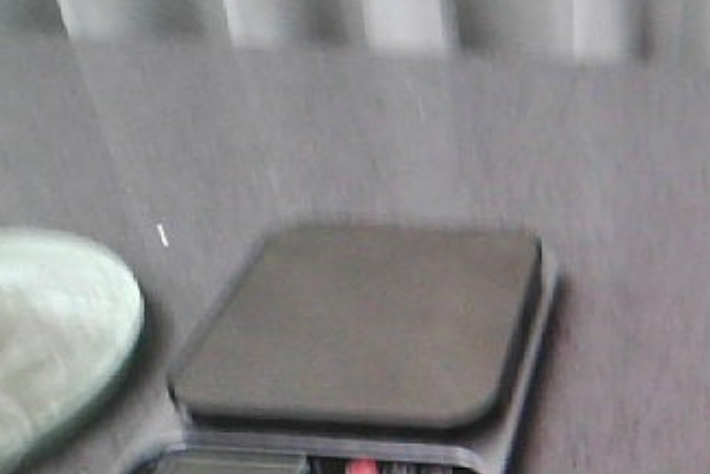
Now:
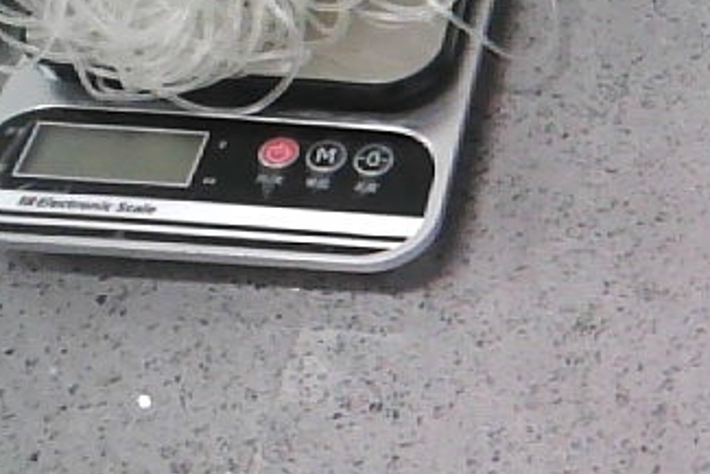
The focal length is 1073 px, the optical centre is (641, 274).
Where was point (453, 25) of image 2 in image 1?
[503, 377]
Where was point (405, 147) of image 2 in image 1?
[461, 465]
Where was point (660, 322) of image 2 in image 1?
out of view
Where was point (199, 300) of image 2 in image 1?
out of view
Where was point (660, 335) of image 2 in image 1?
out of view
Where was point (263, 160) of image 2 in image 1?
out of view
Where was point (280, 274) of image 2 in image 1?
out of view
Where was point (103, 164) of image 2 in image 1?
out of view
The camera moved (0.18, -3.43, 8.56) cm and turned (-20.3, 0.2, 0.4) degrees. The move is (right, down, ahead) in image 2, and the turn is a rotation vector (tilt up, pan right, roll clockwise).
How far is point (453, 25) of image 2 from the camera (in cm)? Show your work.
Match in image 1: (503, 377)
Lens distortion: small
With the camera's turn undone = (503, 377) rotated by (20.3, -0.2, -0.4) degrees = (494, -9)
Shift in x = 494 - 453 = 41 px
Pixels from centre = 494 - 641 = -147 px
Depth = (focal length · move right - pixels from centre · move ahead) / shift = (1073 · 0.18 - (-147) · 8.56) / 41 = (193.14 - (-1258.32)) / 41 = 1451.46 / 41 = 35.4 cm
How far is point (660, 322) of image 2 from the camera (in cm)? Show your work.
Match in image 1: out of view, so can't triangulate
Depth ≈ 32.0 cm
